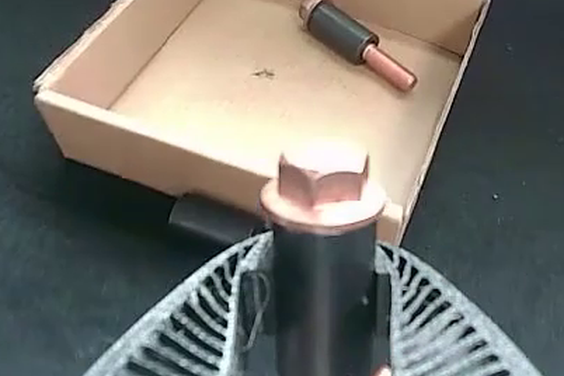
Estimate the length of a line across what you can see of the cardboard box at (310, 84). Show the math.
Actual size: about 17.0 cm
Edge pixels: (99, 18), (441, 125)
Apparent size = sqrt((441 - 99)^2 + (125 - 18)^2) = 358 px
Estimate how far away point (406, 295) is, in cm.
10.9
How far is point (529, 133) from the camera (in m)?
0.33
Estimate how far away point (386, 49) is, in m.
0.35
